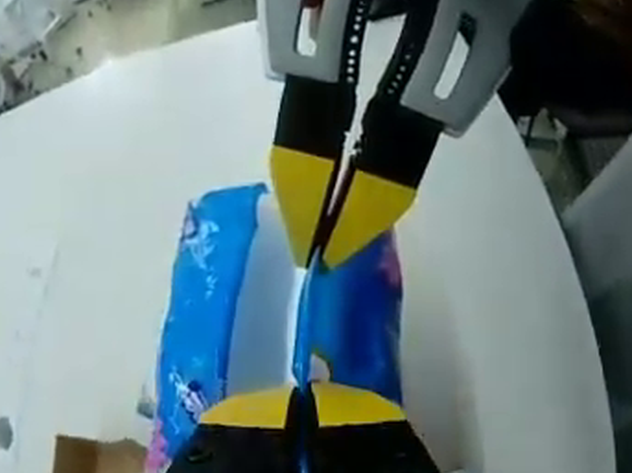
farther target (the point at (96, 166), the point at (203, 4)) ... the point at (203, 4)
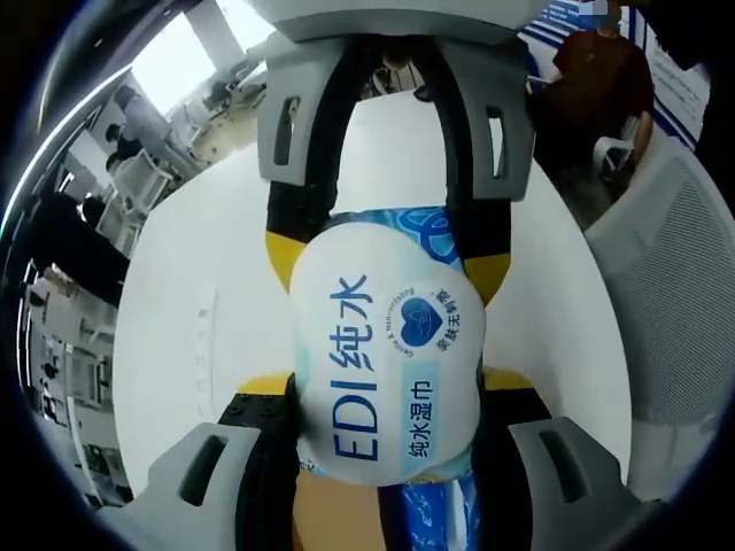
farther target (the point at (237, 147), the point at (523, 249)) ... the point at (237, 147)
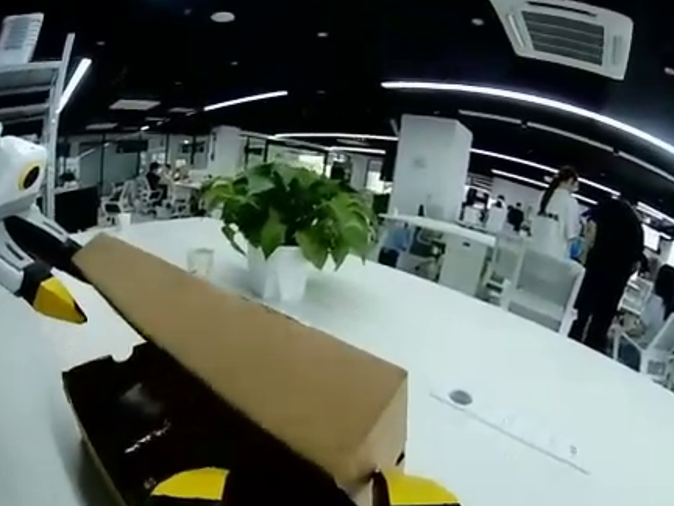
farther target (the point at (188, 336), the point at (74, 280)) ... the point at (74, 280)
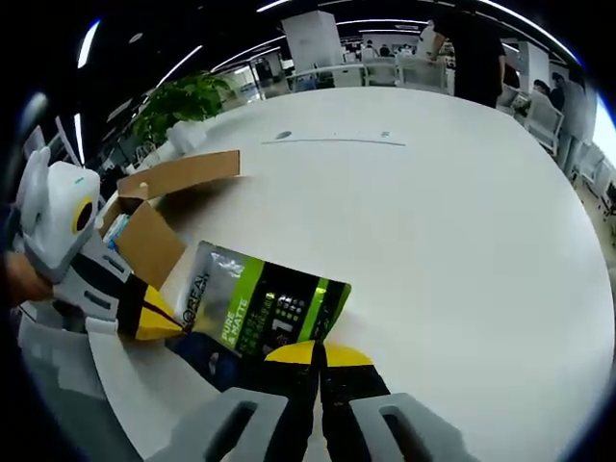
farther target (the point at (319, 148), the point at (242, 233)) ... the point at (319, 148)
